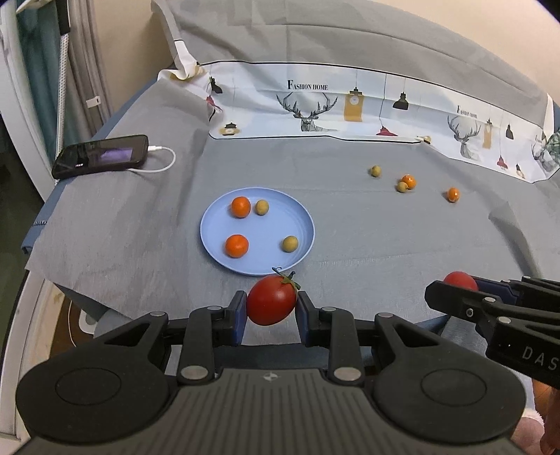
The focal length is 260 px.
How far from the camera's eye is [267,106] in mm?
714

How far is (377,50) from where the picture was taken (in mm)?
589

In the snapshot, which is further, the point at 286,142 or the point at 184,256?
the point at 286,142

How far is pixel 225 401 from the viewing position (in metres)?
0.050

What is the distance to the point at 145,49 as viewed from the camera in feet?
2.304

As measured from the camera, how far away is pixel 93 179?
0.295m

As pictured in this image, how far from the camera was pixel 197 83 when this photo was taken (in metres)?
0.571

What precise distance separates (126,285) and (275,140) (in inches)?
21.02

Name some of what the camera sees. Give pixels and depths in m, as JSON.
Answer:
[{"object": "stemmed red tomato", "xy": [272, 300], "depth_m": 0.132}, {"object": "blue plate", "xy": [213, 241], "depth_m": 0.430}, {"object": "grey bed", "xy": [367, 238], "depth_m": 0.476}]

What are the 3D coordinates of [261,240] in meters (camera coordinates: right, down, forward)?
(-0.021, 0.010, 0.449)

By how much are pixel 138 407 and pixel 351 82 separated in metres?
0.841

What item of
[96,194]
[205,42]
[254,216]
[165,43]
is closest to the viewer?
[96,194]

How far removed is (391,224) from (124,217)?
1.581 ft

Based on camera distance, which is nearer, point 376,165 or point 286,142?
point 376,165

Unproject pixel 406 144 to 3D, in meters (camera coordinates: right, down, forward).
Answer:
(0.407, -0.275, 0.687)

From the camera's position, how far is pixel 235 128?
0.692 metres

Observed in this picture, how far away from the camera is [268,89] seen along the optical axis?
2.222 ft

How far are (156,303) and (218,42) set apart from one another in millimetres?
679
